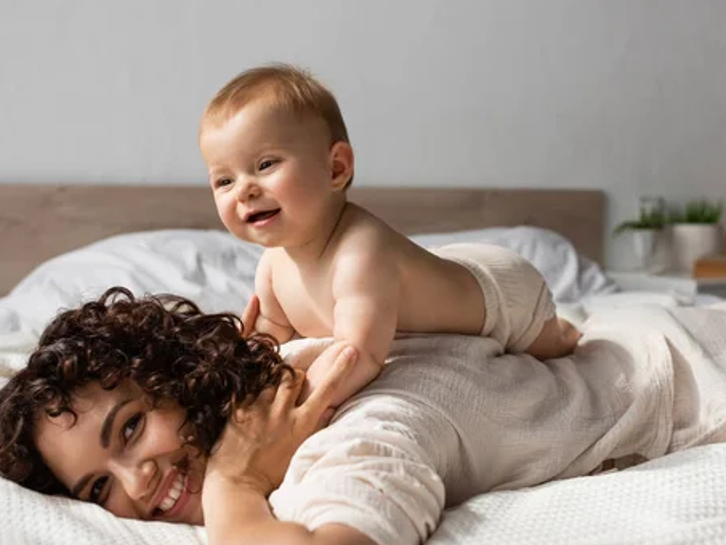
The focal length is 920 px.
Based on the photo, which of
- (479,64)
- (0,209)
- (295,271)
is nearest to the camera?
(295,271)

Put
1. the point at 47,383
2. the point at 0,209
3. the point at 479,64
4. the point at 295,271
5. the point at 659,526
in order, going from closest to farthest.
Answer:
1. the point at 659,526
2. the point at 47,383
3. the point at 295,271
4. the point at 0,209
5. the point at 479,64

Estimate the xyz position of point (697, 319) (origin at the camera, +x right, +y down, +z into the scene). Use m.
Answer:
(0.45, 0.06, 1.24)

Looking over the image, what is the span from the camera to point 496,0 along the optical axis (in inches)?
122

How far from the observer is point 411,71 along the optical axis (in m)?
2.99

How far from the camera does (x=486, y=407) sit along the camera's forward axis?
97 centimetres

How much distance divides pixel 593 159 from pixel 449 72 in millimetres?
646

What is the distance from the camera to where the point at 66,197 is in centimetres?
253

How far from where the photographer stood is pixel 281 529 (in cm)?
71

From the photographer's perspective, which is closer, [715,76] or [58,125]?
[58,125]

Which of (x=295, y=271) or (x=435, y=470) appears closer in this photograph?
(x=435, y=470)

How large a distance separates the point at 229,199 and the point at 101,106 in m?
1.72

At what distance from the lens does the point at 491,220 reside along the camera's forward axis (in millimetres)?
3026

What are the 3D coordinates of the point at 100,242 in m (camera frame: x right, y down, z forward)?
(-0.68, -0.08, 2.42)

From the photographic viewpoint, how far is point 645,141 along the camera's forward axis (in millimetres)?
3387

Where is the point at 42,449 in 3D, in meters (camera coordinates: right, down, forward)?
(-0.32, 0.18, 0.92)

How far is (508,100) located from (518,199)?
35 centimetres

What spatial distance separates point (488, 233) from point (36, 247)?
127cm

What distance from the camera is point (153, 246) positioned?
2333 millimetres

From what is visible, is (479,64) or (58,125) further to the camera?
(479,64)

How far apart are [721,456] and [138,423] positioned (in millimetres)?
597

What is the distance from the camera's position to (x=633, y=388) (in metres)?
1.13

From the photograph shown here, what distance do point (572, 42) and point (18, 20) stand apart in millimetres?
1825
